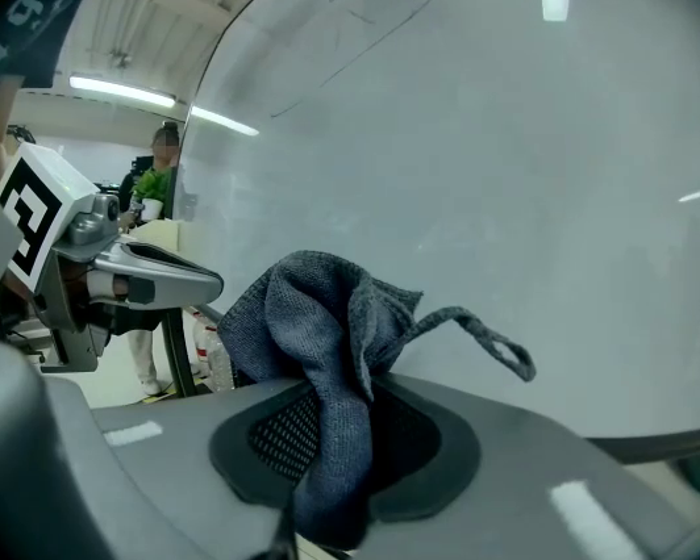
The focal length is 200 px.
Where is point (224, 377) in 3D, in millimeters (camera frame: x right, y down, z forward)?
(-651, 511, 876)

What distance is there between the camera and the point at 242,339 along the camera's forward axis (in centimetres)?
10.0

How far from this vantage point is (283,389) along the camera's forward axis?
8.0 centimetres

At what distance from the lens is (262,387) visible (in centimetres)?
7.9

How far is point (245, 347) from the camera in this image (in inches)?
3.95

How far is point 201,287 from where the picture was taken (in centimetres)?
14.0

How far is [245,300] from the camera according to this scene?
10.1 cm

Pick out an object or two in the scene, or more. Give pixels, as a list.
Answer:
- board (526,182)
- cloth (323,326)

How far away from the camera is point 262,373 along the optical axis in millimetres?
102

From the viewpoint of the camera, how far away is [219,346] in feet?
2.840
